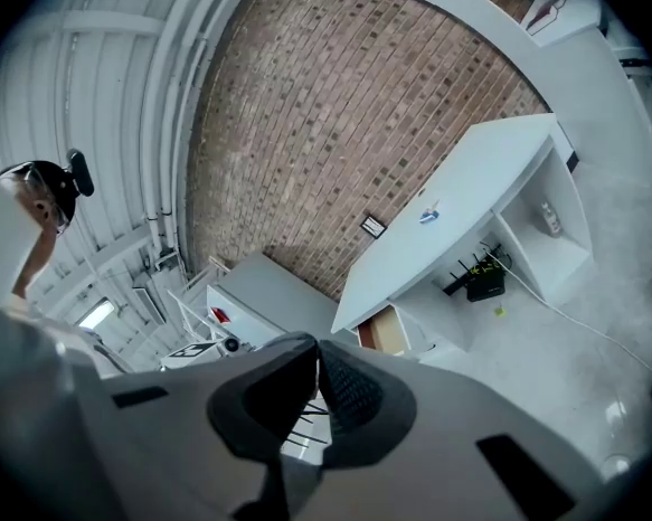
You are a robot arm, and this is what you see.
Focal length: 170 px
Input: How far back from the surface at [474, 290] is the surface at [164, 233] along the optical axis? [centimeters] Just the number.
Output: 53.7
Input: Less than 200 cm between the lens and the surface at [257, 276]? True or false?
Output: true
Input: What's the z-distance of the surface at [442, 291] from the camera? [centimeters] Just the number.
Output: 112.1
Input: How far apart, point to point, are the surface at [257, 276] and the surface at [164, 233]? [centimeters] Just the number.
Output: 136.0
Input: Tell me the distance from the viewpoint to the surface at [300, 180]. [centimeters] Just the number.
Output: 109.4
